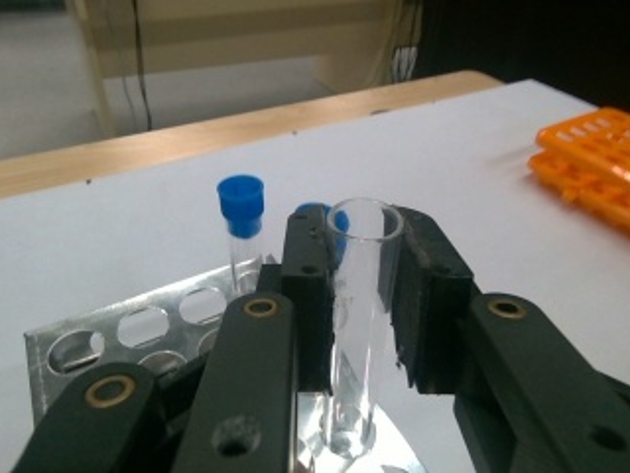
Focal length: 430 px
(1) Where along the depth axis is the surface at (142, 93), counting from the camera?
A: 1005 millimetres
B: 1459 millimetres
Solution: B
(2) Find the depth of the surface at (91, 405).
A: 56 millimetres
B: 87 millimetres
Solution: A
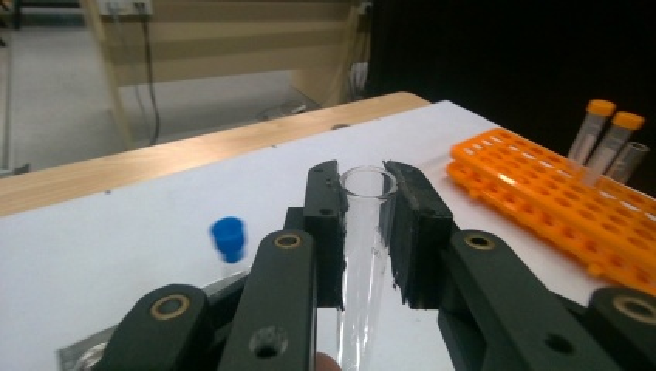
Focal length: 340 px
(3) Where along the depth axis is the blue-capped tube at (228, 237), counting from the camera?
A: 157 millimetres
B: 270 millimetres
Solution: A
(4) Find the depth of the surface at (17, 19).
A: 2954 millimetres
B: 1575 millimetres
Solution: A
